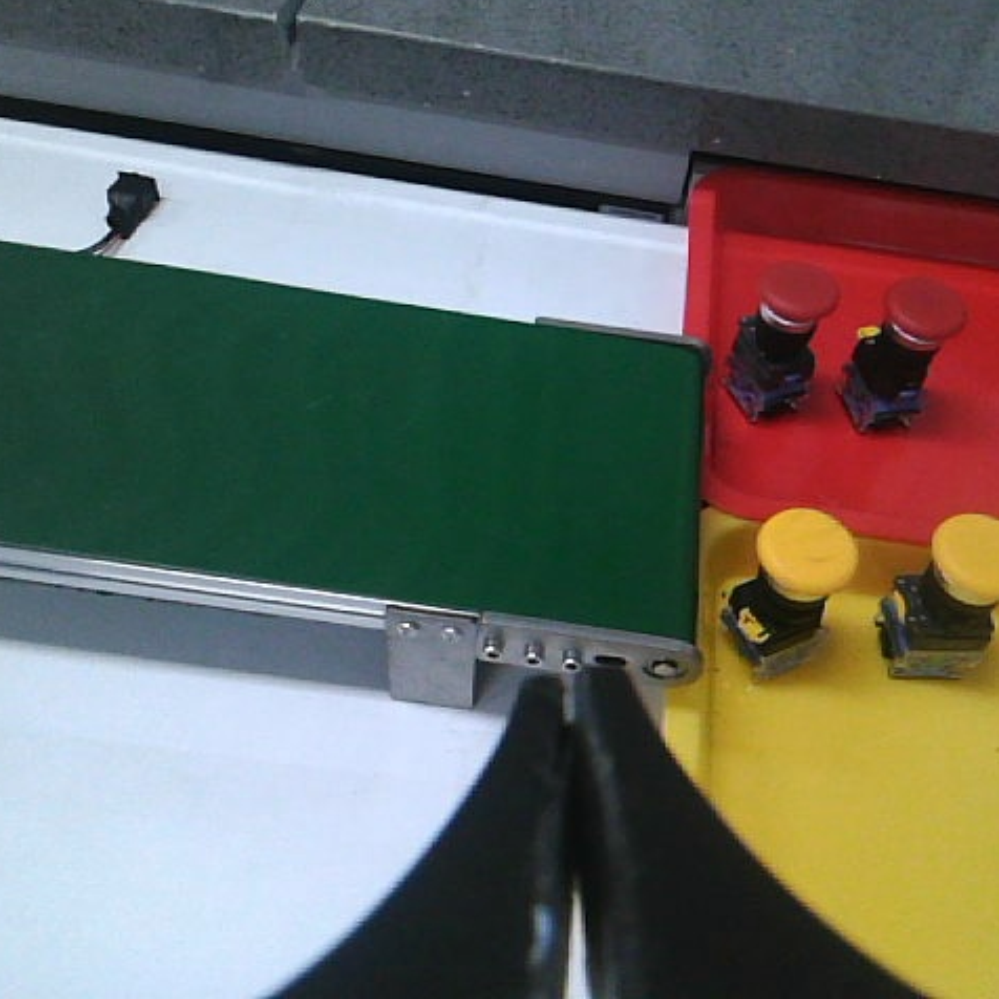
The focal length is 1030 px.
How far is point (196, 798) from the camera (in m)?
0.381
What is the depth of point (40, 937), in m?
0.348
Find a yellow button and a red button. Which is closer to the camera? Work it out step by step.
Yellow button: pixel (806, 548), depth: about 38.3 cm
Red button: pixel (800, 294), depth: about 46.9 cm
Depths: 38.3 < 46.9
Answer: yellow button
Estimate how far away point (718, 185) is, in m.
0.589
